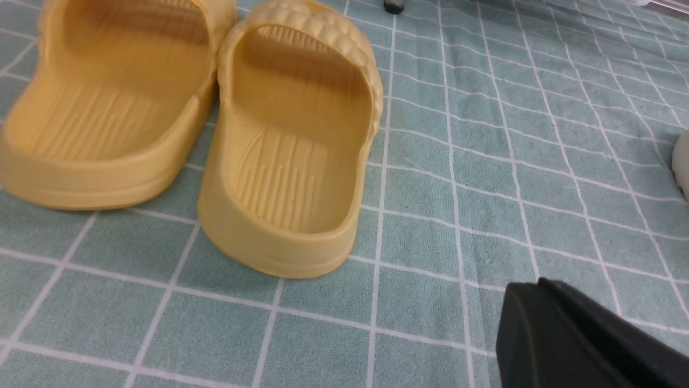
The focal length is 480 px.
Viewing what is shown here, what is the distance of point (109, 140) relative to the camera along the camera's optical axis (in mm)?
250

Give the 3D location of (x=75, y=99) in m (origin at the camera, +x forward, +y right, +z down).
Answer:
(0.266, -0.148, -0.054)

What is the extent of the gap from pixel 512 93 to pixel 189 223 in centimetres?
30.3

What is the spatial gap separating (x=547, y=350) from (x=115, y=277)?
18.5 centimetres

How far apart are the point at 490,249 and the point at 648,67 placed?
397 mm

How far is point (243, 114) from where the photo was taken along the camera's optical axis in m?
0.286

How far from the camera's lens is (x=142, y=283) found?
0.214 m

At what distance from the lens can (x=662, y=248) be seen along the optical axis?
0.321 meters

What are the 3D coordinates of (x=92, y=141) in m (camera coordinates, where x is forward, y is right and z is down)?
(0.247, -0.128, -0.030)

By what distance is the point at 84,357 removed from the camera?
7.39 inches

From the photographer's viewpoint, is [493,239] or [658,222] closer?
[493,239]

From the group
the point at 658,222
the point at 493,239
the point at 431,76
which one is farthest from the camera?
the point at 431,76

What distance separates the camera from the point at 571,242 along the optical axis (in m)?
0.303

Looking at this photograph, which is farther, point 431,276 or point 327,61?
point 327,61

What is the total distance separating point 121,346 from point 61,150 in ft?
0.345

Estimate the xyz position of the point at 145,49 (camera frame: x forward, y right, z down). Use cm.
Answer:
(31.6, -13.0, -9.7)

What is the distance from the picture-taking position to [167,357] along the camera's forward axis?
0.195 meters

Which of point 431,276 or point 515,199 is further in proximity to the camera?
point 515,199

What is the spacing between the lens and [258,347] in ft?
0.678

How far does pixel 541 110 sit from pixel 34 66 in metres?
0.372

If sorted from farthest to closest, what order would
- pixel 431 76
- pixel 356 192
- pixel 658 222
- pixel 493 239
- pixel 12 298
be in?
pixel 431 76, pixel 658 222, pixel 493 239, pixel 356 192, pixel 12 298

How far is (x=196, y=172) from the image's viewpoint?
0.880 feet

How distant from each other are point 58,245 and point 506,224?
0.241 metres
